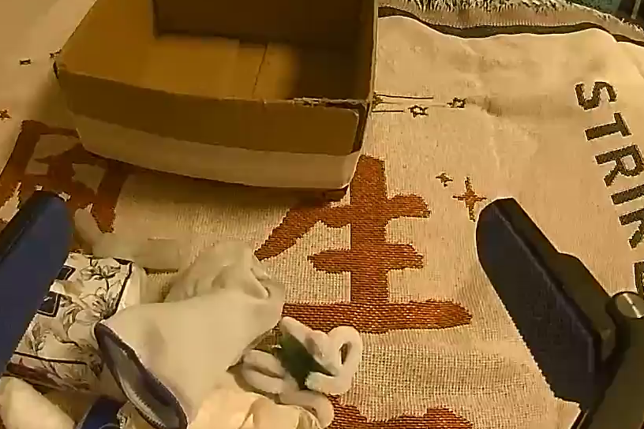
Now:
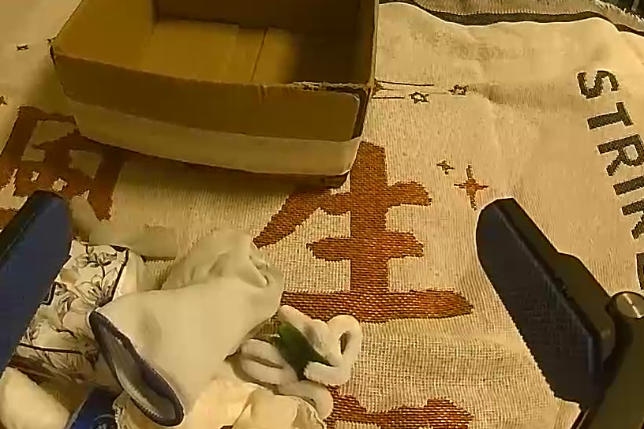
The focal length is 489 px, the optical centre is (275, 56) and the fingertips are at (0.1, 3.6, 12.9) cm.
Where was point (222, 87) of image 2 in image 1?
[224, 102]
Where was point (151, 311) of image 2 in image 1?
[154, 322]
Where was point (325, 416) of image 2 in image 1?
[326, 425]
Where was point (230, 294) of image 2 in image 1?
[232, 305]
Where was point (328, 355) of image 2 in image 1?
[329, 365]
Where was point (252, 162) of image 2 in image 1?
[253, 175]
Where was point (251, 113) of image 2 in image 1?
[252, 128]
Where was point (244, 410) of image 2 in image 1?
[246, 419]
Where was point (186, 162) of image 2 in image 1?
[187, 175]
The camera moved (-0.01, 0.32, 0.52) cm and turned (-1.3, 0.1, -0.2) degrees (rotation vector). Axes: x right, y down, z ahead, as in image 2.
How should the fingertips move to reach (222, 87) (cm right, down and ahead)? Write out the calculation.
Same point in image 1: (224, 102)
Lens distortion: small
Without the rotation = (224, 102) rotated by (1.3, -0.1, 0.2) degrees = (223, 91)
Disparity in y = 91 - 87 = 4 px, too small to triangulate
Depth ≈ 29.5 cm
Right of the camera = (x - centre x) · depth / focal length = (222 - 275) · 29.5 / 489 = -3.2 cm
Down from the camera = (y - centre y) · depth / focal length = (87 - 56) · 29.5 / 489 = 1.9 cm
From the fingertips = (right, down, depth) - fingertips = (-3.2, 1.9, 29.5) - (0.1, 3.6, 12.9) = (-3.3, -1.7, 16.6) cm
If I closed now, would that point be between the fingertips? no
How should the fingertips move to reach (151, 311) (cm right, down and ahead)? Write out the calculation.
Same point in image 1: (154, 322)
Lens distortion: too large to triangulate
Depth ≈ 19.4 cm
Right of the camera ≈ -5.6 cm
Down from the camera ≈ 11.5 cm
From the fingertips = (right, down, depth) - fingertips = (-5.6, 11.5, 19.4) - (0.1, 3.6, 12.9) = (-5.7, 7.9, 6.5) cm
If I closed now, would that point be between the fingertips? no
